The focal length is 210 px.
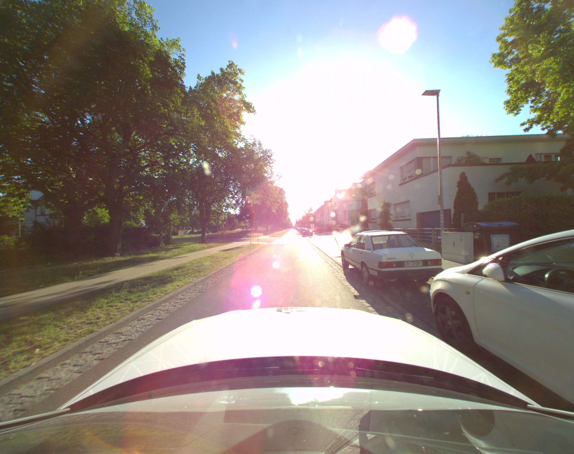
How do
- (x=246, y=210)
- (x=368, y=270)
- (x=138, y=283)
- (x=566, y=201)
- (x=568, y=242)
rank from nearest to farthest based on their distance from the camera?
(x=568, y=242) < (x=368, y=270) < (x=138, y=283) < (x=566, y=201) < (x=246, y=210)

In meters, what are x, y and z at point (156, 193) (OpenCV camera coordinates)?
(-5.77, -1.35, 9.19)

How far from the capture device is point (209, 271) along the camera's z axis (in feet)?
25.6

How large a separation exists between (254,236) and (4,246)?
3139 cm

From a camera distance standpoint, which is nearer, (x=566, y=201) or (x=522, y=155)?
(x=566, y=201)

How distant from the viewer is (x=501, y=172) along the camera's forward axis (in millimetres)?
12885

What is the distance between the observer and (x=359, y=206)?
124ft

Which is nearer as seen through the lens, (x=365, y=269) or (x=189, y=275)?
(x=365, y=269)

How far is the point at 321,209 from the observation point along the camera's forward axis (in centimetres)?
7107

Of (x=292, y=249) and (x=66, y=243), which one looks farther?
(x=292, y=249)

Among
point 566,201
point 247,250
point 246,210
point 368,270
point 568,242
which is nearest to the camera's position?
point 568,242

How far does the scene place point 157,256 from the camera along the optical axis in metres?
10.9

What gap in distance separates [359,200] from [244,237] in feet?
69.4

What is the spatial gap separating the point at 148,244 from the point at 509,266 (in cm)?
1864

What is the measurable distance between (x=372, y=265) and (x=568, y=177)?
38.2 feet

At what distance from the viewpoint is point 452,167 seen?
13.0 meters

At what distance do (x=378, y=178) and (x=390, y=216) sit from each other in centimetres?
494

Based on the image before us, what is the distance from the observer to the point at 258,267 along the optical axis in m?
8.70

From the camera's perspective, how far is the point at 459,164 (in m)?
12.9

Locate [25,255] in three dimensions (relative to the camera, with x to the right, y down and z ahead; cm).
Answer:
(-1102, 120, 891)

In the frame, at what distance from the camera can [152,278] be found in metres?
6.61

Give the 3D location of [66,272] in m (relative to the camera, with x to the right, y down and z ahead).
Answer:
(-7.07, 1.47, 6.77)

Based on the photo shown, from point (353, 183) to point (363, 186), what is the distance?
285 centimetres
